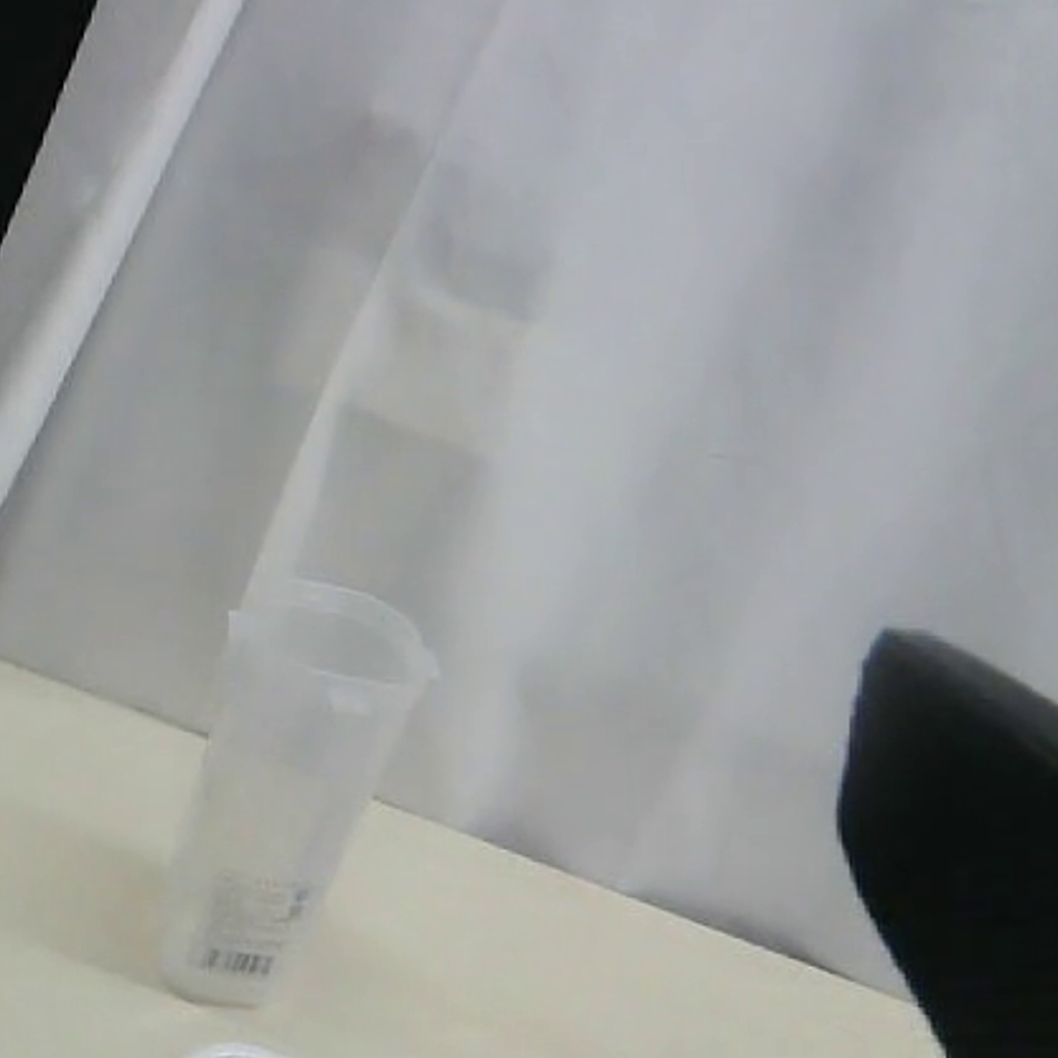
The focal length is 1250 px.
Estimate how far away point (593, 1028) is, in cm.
60.3
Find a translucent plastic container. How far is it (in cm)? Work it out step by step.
Pixel: (326, 748)
Edges: (170, 985), (358, 592)
Span in the image = sqrt((358 - 170)^2 + (985 - 592)^2) = 436 px
Physical span: about 18.2 cm
Distance from the camera = focal length * physical span / span in the image = 1250 * 18.2 / 436 = 52.2 cm
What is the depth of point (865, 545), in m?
0.644
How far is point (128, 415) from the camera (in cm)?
66.2
